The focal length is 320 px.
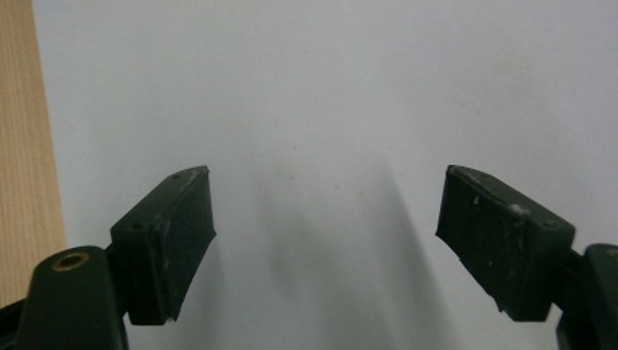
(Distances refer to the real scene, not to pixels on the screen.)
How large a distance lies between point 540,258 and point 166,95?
0.489 feet

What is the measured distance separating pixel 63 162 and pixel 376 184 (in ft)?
0.445

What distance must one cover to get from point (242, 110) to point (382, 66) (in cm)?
6.7

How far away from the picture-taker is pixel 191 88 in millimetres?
146

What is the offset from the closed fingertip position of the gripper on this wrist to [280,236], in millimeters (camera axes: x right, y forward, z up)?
(-20, 13, -16)

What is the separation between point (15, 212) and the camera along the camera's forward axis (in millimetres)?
143

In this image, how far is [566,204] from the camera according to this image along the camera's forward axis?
0.125 m

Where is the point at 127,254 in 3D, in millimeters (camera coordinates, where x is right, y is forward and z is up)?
(-37, 65, -16)

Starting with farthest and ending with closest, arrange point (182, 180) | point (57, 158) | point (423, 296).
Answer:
point (57, 158) → point (423, 296) → point (182, 180)

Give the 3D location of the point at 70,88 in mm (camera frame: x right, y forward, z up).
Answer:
(-112, 148, 41)

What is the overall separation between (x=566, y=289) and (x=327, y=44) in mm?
128

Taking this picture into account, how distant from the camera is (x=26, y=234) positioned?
140 millimetres

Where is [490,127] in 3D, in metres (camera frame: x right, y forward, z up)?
(0.078, 0.135, 0.021)

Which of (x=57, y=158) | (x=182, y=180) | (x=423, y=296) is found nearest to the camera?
(x=182, y=180)

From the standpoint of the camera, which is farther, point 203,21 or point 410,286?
point 203,21

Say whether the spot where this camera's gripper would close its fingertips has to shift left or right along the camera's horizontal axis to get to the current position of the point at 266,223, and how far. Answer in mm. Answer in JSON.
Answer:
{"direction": "left", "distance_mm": 26}

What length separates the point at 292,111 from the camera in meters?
0.140

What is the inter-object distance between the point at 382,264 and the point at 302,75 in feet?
0.294

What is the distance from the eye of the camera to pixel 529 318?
7.1 cm

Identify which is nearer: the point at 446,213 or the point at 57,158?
the point at 446,213

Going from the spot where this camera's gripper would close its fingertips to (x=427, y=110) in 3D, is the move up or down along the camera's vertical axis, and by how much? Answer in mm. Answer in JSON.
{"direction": "up", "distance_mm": 37}

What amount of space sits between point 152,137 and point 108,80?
39 mm

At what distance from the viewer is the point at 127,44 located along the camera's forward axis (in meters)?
0.154

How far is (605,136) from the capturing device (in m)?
0.132

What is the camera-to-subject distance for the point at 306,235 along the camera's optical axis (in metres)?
0.125

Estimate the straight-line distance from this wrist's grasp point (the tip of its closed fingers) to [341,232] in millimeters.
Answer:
19

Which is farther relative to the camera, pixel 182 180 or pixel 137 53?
pixel 137 53
